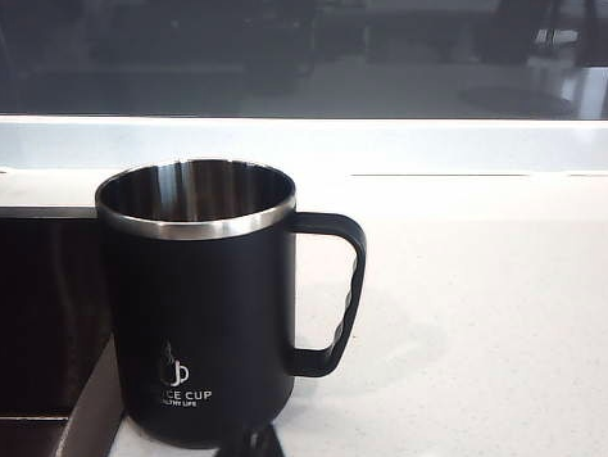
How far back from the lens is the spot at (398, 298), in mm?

380 mm.

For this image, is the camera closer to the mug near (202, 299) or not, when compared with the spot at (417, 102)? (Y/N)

Y.

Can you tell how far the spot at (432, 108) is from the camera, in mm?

619 mm.

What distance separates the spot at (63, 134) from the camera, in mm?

597 mm.

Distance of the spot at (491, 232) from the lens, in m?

0.479 m.

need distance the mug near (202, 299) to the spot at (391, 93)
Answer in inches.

17.4 in.

